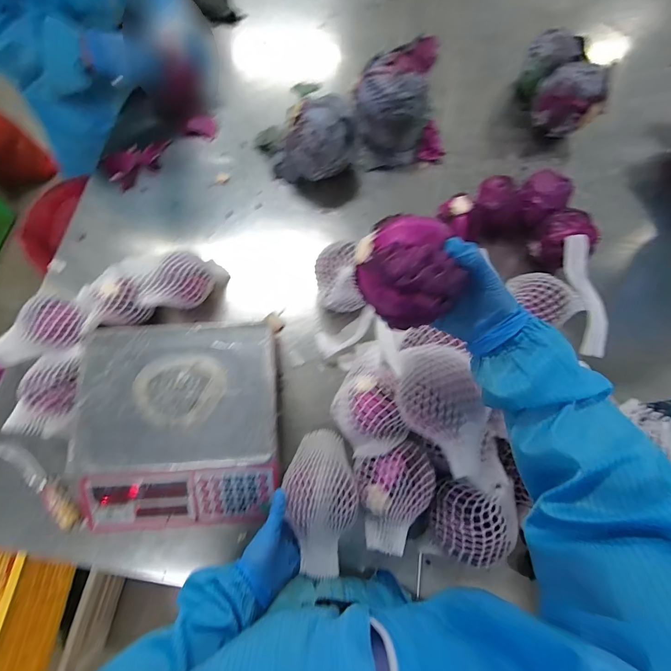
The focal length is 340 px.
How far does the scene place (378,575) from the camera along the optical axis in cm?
50.7

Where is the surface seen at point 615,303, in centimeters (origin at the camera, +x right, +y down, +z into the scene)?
(74.6, -8.2, 98.0)

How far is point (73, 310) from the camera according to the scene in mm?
578

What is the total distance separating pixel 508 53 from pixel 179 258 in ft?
3.308

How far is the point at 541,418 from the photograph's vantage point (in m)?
0.337

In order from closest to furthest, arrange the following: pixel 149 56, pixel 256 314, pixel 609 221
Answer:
pixel 256 314
pixel 149 56
pixel 609 221

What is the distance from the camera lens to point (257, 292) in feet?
2.363

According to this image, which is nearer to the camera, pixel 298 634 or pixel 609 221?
pixel 298 634

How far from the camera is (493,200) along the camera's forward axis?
731 mm

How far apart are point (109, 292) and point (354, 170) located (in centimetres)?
58.8

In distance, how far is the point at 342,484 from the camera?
0.480 m

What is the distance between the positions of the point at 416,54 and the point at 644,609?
916 mm

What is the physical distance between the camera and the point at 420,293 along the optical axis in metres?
0.326

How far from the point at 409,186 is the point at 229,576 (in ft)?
2.631

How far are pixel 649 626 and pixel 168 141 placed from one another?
1091mm

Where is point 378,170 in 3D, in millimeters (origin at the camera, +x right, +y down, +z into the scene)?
(97, -385, 845)

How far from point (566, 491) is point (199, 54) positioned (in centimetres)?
109.5

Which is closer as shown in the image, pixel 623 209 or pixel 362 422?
pixel 362 422

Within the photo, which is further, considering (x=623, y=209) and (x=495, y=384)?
(x=623, y=209)

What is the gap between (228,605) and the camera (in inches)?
14.65

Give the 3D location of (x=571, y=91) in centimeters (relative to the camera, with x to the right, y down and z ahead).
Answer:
(50.9, -52.5, 81.4)

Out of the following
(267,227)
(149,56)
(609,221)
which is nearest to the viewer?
(267,227)

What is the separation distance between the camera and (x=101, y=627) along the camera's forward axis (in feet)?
3.540
